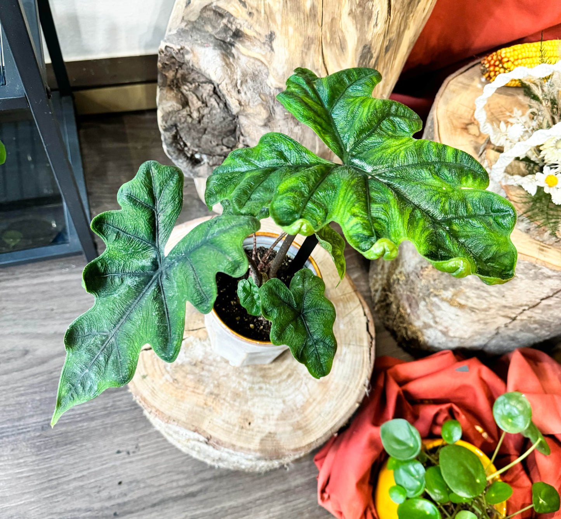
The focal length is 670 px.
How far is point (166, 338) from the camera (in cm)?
52.5
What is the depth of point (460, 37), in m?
0.961
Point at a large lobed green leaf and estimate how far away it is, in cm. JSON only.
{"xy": [372, 180], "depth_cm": 51.0}
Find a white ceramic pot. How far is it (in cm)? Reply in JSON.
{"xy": [238, 341], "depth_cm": 66.4}
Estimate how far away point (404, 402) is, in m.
0.861
